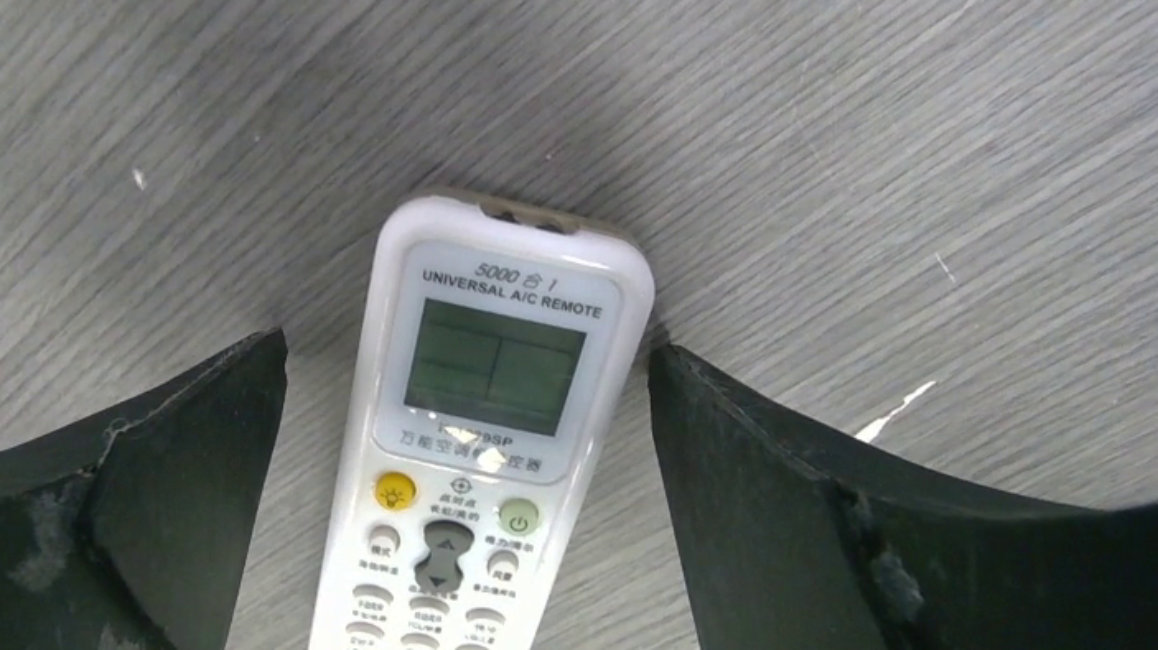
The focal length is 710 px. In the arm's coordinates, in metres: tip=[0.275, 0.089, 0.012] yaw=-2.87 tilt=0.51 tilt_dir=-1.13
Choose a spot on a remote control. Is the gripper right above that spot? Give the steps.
Remote control: pixel (511, 292)
Where the gripper would land: (463, 359)
Error right in the picture ≈ 0.011 m
Error up in the picture ≈ 0.023 m
Picture right, in the arm's axes = (cos(yaw), sin(yaw)) = (cos(-2.87), sin(-2.87)) = (-0.963, -0.268)
Picture up, in the arm's axes = (-sin(yaw), cos(yaw)) = (0.268, -0.963)
Move = error right × picture right + error up × picture up = 0.011 × (-0.963, -0.268) + 0.023 × (0.268, -0.963) = (-0.004, -0.025) m
Target = tip + move = (0.275, 0.089) + (-0.004, -0.025) = (0.271, 0.064) m
Distance to move = √((-0.004)² + (-0.025)²) = 0.025 m
Lined up (within 0.02 m)? 0.025 ≥ 0.02, so no
